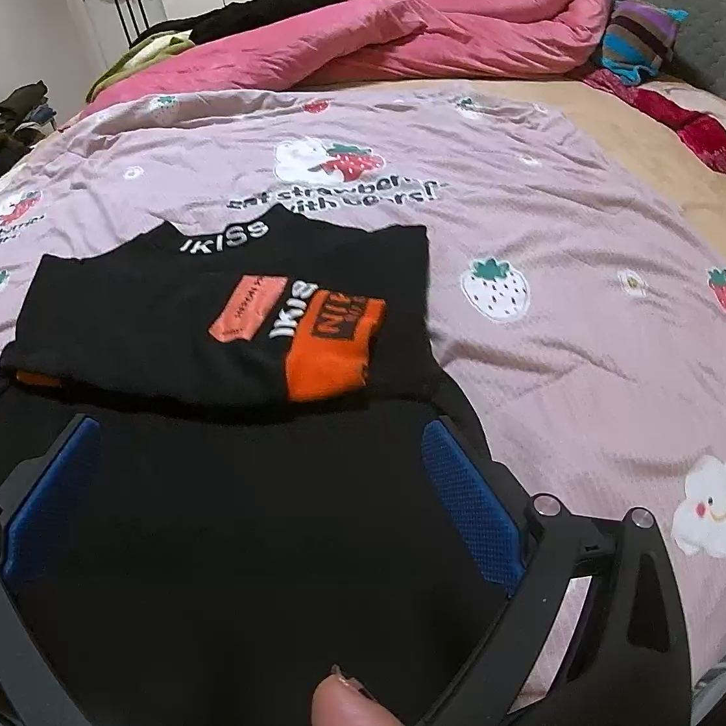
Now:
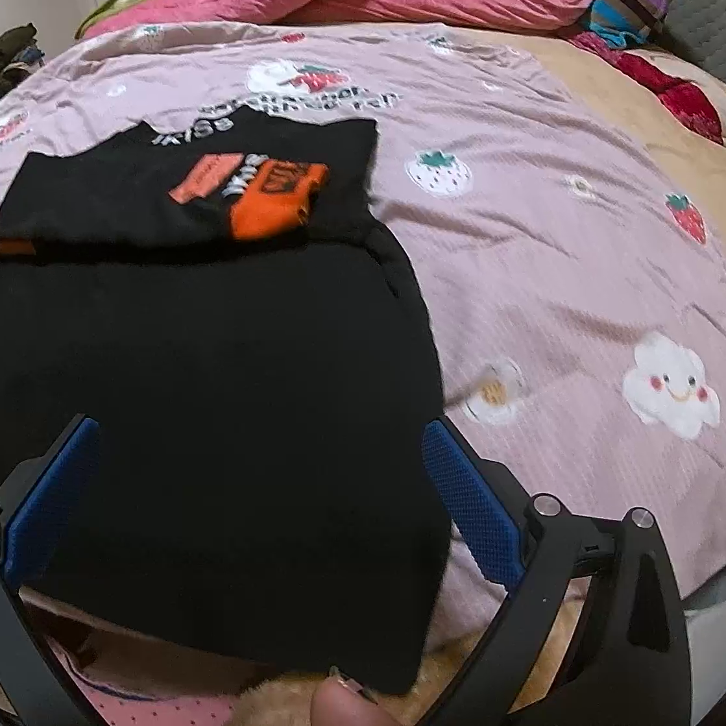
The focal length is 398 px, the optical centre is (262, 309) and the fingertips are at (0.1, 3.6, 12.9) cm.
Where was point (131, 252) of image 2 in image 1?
[173, 406]
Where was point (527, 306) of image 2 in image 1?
[594, 467]
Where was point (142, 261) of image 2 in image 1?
[186, 415]
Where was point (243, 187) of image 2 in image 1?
[293, 328]
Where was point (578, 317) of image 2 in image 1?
[639, 464]
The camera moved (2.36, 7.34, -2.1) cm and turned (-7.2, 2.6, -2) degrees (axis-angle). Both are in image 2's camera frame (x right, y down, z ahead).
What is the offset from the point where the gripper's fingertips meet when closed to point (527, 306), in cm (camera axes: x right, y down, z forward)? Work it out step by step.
Same point in image 1: (594, 467)
Lens distortion: too large to triangulate
Depth by eye ≈ 18.4 cm
Right of the camera ≈ 14.5 cm
Down from the camera ≈ -0.2 cm
Offset = (right, down, depth) - fingertips = (14.5, -0.2, 18.4) - (0.1, 3.6, 12.9) = (14.4, -3.8, 5.5) cm
Between the fingers? no
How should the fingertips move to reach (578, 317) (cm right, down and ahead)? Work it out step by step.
Same point in image 1: (639, 464)
Lens distortion: too large to triangulate
Depth by eye ≈ 17.8 cm
Right of the camera ≈ 18.4 cm
Down from the camera ≈ 0.5 cm
Offset = (right, down, depth) - fingertips = (18.4, 0.5, 17.8) - (0.1, 3.6, 12.9) = (18.3, -3.1, 4.9) cm
Between the fingers? no
